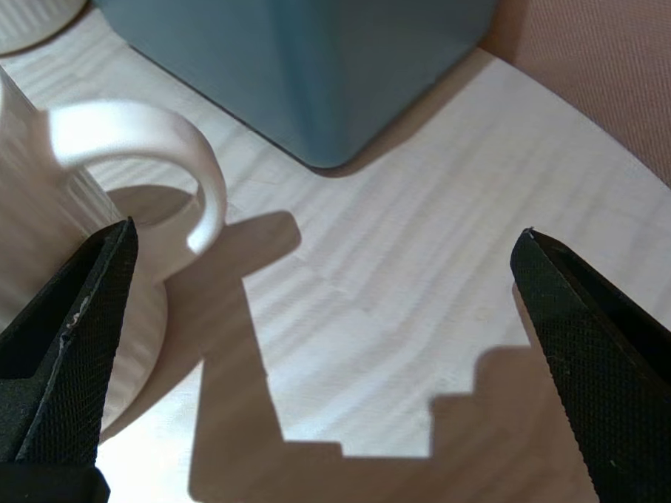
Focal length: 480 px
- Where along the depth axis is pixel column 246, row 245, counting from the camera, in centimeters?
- Around 18.0 cm
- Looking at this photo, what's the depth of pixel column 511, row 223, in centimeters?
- Around 17.7 cm
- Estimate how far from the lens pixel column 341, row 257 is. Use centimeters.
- Around 17.4 cm
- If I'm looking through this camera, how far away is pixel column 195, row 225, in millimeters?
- Around 128 mm
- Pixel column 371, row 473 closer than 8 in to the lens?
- Yes
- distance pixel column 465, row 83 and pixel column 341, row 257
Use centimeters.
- Around 9.8 cm
